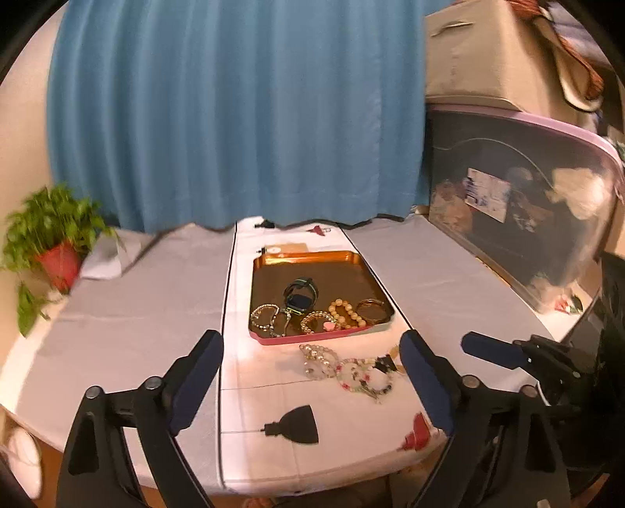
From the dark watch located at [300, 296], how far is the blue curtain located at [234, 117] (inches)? 20.6 inches
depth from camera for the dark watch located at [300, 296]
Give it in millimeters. 443 millimeters
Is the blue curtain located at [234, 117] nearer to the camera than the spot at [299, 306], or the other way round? the spot at [299, 306]
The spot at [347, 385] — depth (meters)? 0.300 meters
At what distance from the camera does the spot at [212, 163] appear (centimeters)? 58.1 centimeters
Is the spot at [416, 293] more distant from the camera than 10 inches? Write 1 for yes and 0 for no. 1
